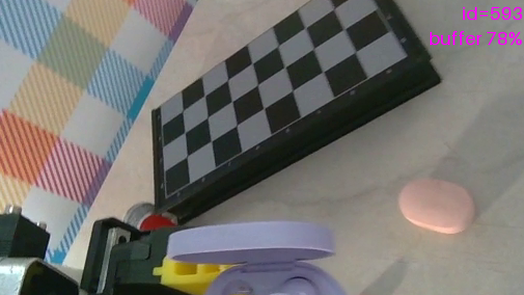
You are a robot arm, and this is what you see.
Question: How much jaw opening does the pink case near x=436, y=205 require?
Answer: 4.3 centimeters.

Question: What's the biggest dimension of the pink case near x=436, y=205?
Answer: 6.2 centimeters.

